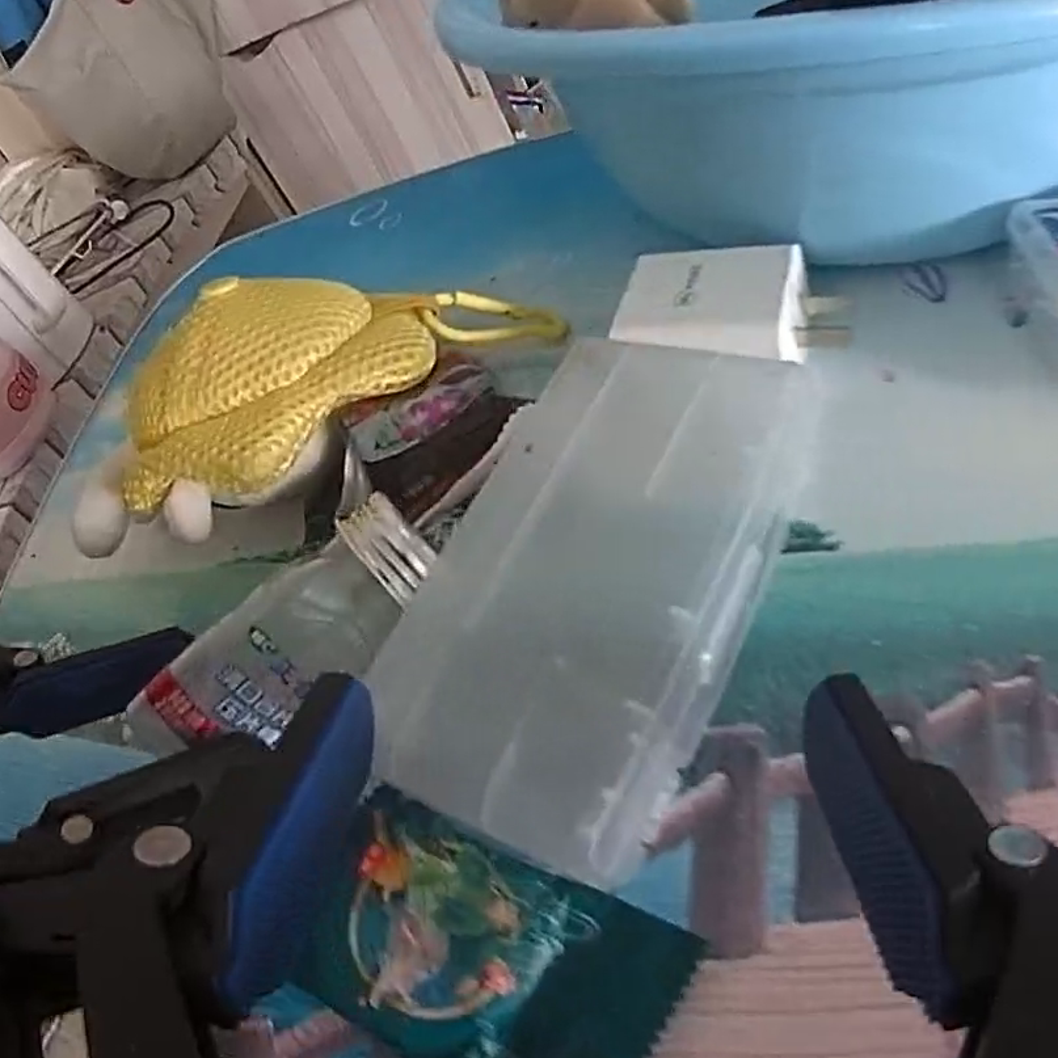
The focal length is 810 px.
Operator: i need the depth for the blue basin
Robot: 16.2 cm
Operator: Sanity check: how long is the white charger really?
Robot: 5.6 cm
